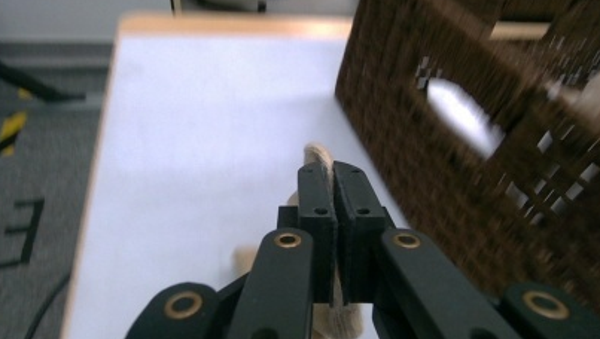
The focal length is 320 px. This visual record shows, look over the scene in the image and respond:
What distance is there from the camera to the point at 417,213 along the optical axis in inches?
8.51

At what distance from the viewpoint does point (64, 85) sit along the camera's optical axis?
3.967 ft

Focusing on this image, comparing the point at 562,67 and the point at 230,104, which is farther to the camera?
the point at 562,67

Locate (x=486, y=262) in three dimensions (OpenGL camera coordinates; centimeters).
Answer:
(9.9, -4.9, -17.2)

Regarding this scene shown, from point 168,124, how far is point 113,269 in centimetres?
12.5

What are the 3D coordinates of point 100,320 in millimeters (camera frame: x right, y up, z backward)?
(-101, -76, -160)

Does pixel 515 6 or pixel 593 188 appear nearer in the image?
pixel 593 188

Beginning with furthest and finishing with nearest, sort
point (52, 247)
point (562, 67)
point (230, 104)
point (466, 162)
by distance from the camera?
point (52, 247) → point (562, 67) → point (230, 104) → point (466, 162)

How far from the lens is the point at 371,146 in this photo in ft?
0.858

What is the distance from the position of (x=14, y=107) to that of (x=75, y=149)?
31.8cm

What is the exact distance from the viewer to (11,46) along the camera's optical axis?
4.049 ft

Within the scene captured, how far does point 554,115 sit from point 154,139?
24.5 cm

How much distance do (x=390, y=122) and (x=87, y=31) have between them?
4.834ft

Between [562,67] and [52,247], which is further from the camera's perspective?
[52,247]

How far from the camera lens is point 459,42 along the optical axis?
0.171 meters

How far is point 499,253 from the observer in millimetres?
163

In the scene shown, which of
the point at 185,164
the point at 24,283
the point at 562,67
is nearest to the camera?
the point at 185,164

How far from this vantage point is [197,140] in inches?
10.00

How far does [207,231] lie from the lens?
0.202 m

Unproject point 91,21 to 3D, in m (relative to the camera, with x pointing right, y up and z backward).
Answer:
(-0.817, 0.580, -1.245)

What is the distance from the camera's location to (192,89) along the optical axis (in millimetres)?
295

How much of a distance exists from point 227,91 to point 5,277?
838mm

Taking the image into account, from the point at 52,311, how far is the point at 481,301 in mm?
936
